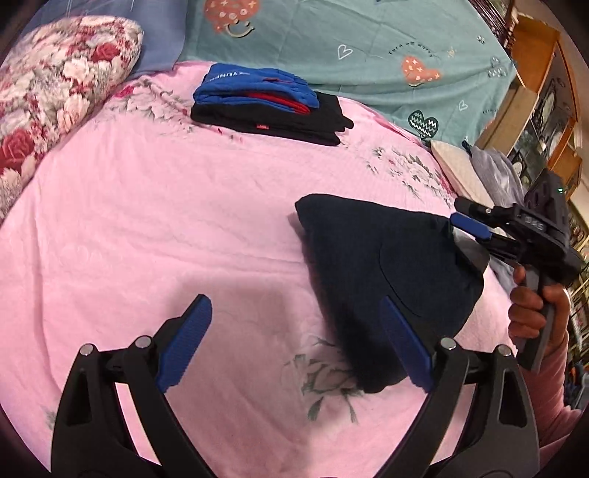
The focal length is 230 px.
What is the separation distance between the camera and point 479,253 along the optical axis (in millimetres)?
225

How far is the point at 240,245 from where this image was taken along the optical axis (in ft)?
0.69

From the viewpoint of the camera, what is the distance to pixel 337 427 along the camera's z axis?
0.12 m

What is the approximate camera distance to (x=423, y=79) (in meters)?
0.52

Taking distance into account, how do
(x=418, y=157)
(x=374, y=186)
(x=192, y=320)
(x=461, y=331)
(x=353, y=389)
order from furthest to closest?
(x=418, y=157), (x=374, y=186), (x=461, y=331), (x=353, y=389), (x=192, y=320)

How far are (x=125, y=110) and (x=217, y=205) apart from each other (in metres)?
0.30

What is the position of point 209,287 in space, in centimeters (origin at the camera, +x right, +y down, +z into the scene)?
(-6.9, 4.4, 17.3)

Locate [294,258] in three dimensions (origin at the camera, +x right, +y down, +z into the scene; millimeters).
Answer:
(0, 24, 222)

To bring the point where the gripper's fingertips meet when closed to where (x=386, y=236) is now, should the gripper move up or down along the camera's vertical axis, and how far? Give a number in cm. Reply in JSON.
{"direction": "up", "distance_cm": 3.3}

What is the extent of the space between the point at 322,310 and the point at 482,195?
2.186 feet

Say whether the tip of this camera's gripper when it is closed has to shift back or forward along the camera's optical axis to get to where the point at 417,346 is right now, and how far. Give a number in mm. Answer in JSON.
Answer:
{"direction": "back", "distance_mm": 58}

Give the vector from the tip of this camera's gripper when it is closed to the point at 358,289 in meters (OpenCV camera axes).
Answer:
(0.051, 0.009, 0.040)

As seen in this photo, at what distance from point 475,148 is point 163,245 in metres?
0.91

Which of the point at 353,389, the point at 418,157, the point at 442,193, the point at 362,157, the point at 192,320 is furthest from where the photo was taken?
the point at 418,157

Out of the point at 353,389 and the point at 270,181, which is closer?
the point at 353,389

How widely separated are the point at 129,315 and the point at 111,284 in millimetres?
34

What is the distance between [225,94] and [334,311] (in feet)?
1.22

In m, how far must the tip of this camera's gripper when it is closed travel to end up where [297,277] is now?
0.08

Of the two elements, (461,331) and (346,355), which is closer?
(346,355)

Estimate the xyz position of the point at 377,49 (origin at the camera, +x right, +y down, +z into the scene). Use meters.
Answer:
(0.241, -0.536, 0.460)

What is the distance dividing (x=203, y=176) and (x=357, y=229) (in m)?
0.19

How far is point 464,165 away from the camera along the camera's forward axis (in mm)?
574

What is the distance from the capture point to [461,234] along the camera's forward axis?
0.24 metres

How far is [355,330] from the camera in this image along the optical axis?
0.16m

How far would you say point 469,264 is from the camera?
8.49 inches

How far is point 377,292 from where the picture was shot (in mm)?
171

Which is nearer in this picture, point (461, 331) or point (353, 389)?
point (353, 389)
